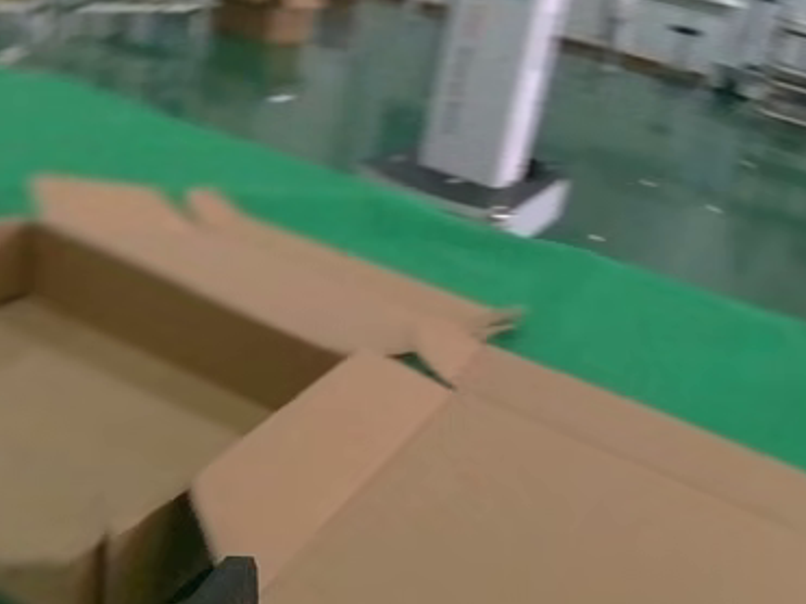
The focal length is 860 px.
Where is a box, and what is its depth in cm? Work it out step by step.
Location: (261, 9)
Opposite edges: (223, 0), (317, 19)
Span in pixels = √((317 - 223)² + (19 - 0)²) = 96 px
True span ≈ 59.3 cm
Depth = focal length × true span / span in pixels = 860 × 59.3 / 96 = 531.2 cm
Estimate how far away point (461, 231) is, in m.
0.810
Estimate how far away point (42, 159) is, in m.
0.753
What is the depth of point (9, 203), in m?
0.661
